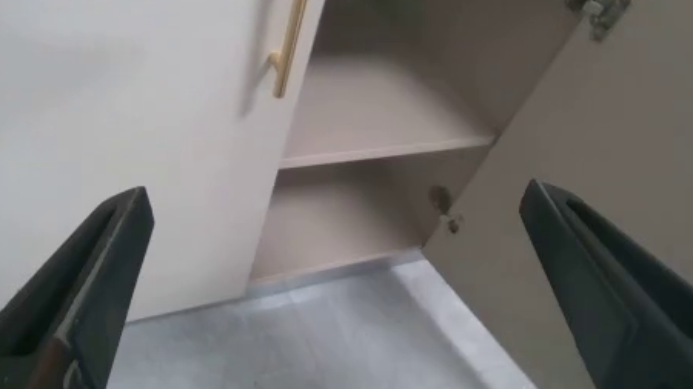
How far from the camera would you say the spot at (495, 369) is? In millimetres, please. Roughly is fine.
1015
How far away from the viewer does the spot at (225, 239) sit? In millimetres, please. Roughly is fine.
687
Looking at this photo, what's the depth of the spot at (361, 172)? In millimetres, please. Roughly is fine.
1074
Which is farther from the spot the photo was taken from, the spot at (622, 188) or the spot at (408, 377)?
spot at (408, 377)
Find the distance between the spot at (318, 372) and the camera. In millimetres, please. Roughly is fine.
898
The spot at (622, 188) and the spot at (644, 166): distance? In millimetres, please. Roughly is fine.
38
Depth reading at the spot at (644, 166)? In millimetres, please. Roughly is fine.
639
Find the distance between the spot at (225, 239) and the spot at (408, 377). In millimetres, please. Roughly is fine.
483
